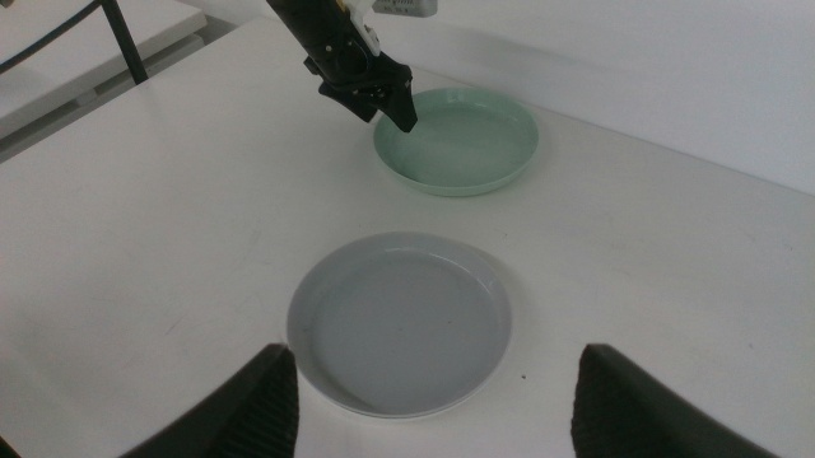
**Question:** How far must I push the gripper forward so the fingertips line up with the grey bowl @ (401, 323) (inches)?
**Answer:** 13.0 in

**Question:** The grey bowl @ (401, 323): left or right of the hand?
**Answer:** left

